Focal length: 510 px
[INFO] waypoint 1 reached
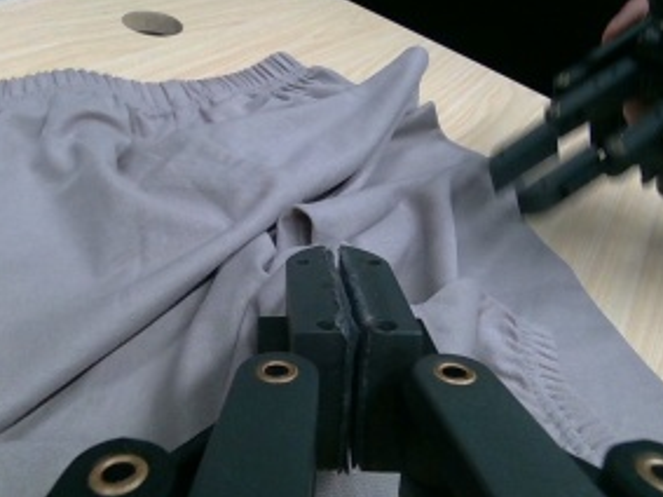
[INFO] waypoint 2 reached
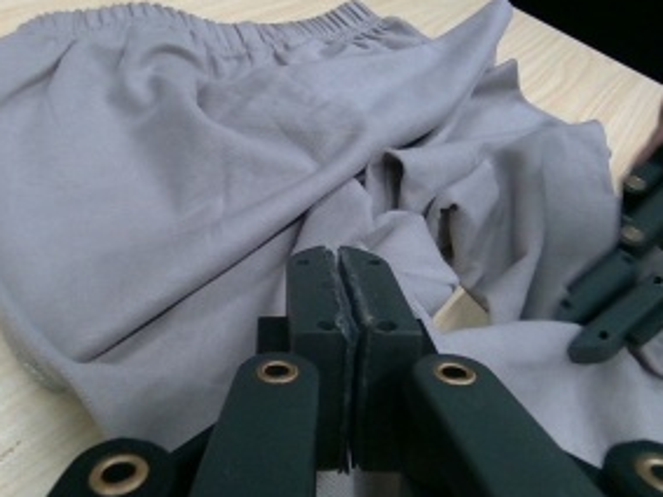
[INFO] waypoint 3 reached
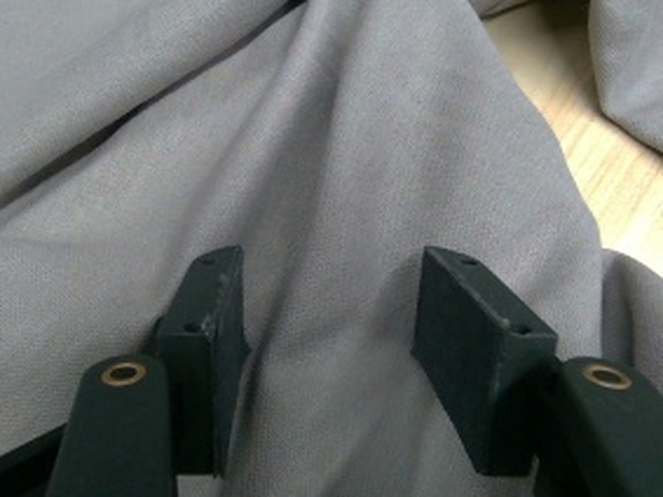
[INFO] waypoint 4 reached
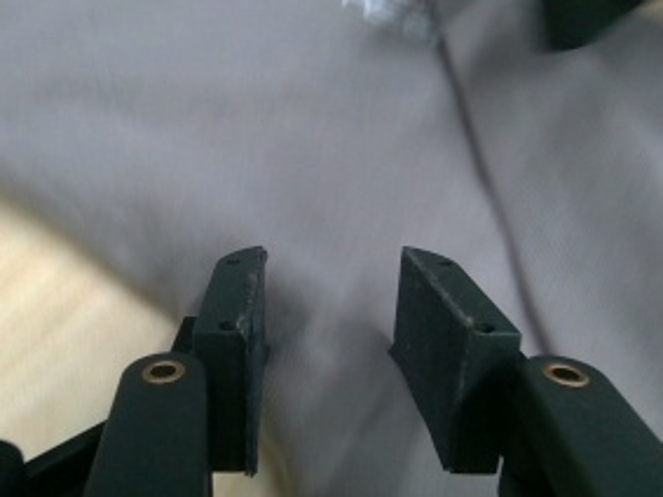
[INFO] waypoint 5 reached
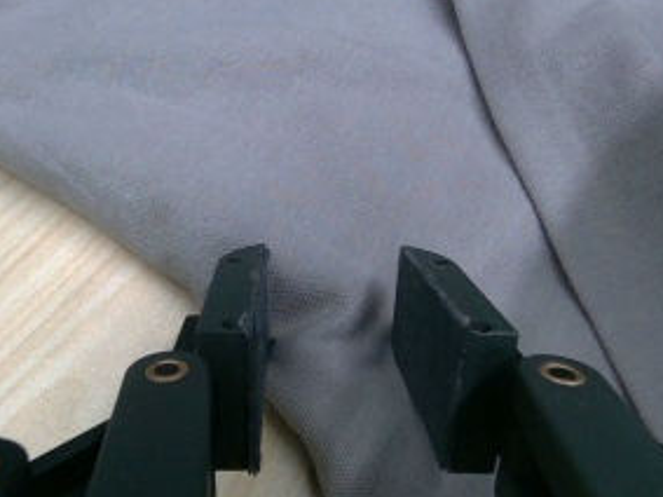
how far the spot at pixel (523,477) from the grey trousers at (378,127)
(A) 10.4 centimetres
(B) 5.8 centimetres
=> A
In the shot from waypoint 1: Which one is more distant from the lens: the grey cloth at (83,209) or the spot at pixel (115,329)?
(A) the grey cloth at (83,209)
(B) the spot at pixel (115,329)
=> A
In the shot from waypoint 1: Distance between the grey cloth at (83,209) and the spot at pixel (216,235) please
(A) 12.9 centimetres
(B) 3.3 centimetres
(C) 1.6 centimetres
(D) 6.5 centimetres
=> D
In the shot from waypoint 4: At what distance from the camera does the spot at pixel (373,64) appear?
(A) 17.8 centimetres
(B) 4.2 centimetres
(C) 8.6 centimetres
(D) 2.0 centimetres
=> A
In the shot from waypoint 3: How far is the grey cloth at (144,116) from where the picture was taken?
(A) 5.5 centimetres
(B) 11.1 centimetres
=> B
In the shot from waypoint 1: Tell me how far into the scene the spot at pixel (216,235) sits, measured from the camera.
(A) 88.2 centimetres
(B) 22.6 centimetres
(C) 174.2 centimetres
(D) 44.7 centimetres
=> B
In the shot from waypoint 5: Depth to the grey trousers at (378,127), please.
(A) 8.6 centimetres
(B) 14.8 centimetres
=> B
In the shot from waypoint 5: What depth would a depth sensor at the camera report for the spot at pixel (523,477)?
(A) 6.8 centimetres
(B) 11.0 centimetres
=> A
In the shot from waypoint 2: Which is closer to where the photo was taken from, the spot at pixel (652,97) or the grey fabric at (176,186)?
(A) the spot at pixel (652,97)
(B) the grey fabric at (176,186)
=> B
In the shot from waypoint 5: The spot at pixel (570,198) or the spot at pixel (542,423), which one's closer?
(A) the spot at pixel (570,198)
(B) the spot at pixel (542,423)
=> B
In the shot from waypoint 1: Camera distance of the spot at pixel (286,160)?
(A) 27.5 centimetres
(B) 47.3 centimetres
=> A
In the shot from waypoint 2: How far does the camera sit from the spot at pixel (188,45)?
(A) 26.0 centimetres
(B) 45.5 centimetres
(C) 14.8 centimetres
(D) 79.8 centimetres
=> A
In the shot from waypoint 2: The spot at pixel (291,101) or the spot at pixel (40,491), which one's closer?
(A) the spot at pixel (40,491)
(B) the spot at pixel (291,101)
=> A
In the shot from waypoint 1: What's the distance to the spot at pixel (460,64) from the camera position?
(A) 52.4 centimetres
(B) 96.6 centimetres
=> A
